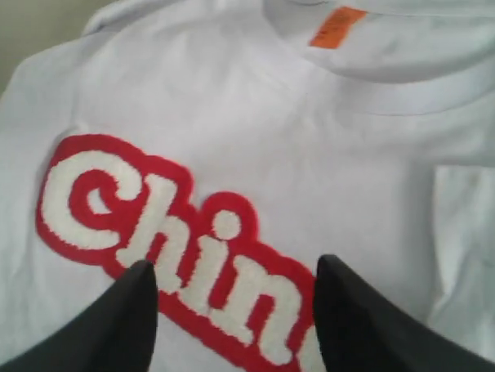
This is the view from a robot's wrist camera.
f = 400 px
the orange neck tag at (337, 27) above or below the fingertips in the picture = above
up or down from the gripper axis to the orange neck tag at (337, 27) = up
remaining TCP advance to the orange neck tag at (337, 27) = 5 in
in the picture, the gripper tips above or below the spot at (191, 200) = below
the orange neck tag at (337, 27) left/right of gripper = right
